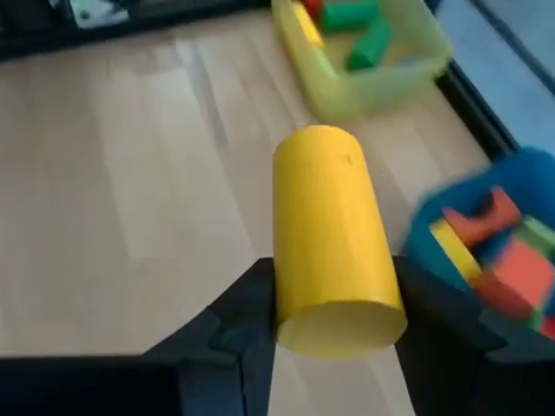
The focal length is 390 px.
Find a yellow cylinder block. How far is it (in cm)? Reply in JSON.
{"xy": [335, 241], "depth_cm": 8.8}
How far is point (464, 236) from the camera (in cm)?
29.8
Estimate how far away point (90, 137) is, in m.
0.351
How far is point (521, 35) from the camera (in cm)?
171.9
